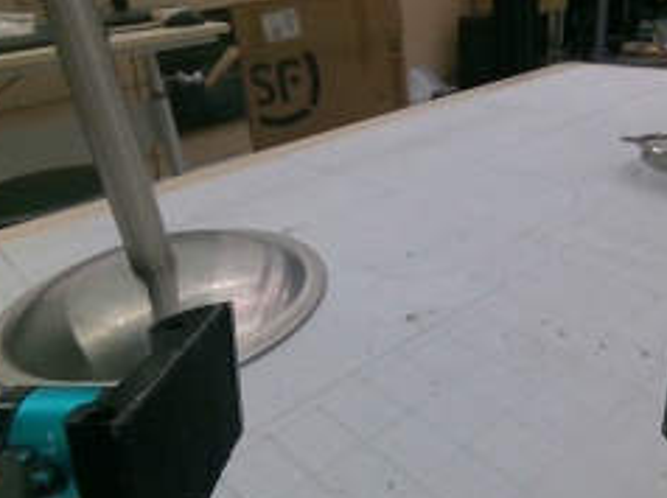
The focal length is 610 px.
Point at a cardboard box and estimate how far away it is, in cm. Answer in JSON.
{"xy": [323, 68], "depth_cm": 187.7}
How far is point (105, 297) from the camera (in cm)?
28.1
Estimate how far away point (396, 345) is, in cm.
23.2
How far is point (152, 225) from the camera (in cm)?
25.3
